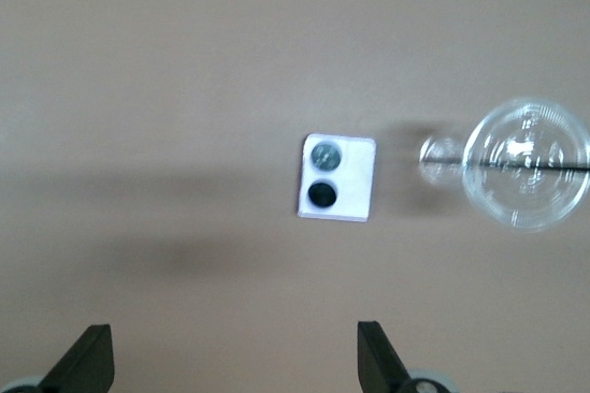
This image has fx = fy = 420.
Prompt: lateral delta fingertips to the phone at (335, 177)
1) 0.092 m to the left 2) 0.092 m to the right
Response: 2

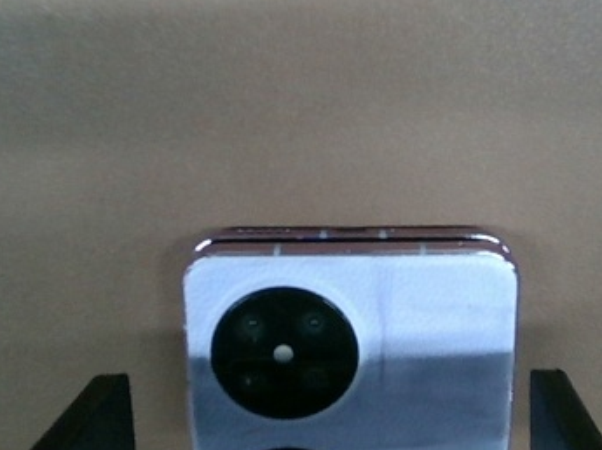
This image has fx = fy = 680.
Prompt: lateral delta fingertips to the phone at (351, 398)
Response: 0.005 m to the right

